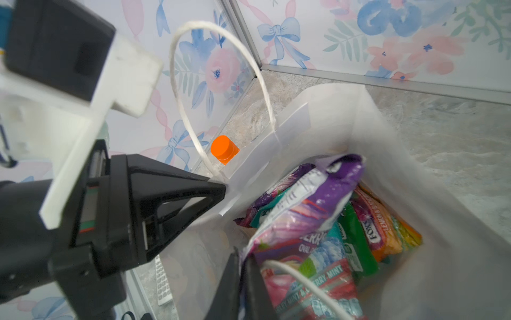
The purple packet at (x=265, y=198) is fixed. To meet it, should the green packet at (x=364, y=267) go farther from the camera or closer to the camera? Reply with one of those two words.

Farther

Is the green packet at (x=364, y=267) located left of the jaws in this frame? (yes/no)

No

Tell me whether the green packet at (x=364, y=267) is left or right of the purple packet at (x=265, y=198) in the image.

Right

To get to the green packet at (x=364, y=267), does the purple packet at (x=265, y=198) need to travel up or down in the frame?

Down

